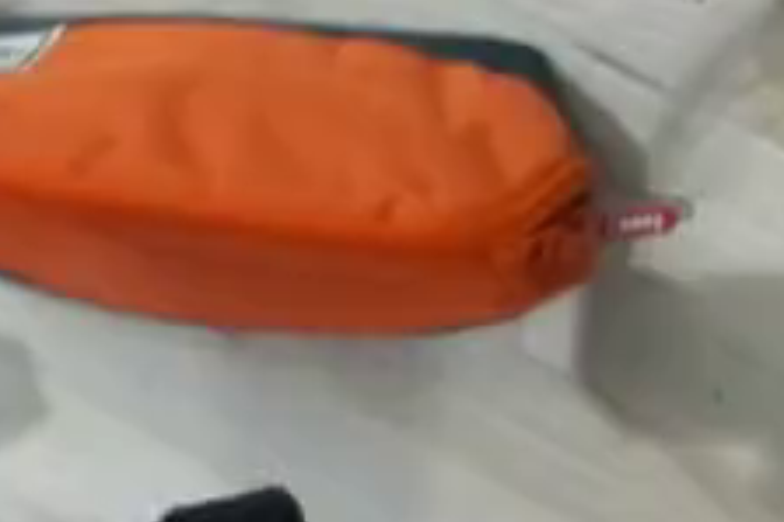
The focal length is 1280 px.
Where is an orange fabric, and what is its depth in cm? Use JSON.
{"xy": [225, 173], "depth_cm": 31.0}
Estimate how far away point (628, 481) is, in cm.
40.8
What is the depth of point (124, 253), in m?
0.346
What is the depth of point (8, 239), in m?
0.354
